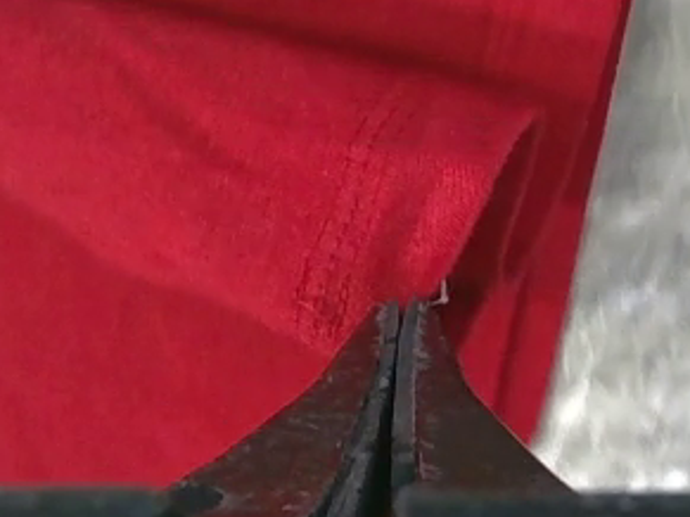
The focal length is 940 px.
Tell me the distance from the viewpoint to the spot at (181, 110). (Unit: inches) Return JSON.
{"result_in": 7.4}
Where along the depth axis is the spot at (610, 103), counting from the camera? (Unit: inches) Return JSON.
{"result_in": 7.6}
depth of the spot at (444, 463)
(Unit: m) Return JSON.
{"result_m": 0.085}
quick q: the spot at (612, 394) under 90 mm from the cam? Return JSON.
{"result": false}
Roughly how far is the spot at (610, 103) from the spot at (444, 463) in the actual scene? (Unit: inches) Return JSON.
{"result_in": 5.0}
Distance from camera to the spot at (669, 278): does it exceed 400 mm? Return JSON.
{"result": false}
